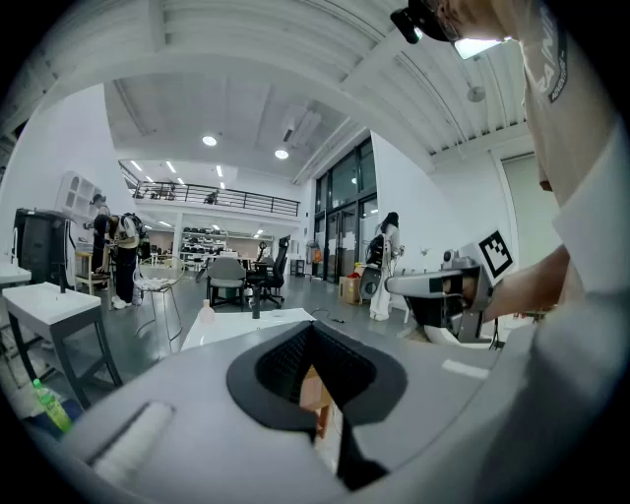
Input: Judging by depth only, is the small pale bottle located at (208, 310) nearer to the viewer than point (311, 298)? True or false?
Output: True
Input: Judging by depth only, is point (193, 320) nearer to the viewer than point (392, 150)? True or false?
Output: True
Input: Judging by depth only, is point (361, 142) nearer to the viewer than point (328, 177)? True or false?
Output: True
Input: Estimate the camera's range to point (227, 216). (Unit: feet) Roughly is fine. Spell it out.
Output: Eighteen feet
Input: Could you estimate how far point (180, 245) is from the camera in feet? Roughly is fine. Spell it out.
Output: Fifteen feet
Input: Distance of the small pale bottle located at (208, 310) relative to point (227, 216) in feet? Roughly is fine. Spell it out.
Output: Nineteen feet
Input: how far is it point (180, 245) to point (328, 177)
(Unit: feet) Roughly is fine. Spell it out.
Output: Twenty-one feet
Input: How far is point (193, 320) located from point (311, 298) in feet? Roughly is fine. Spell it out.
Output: Seven feet
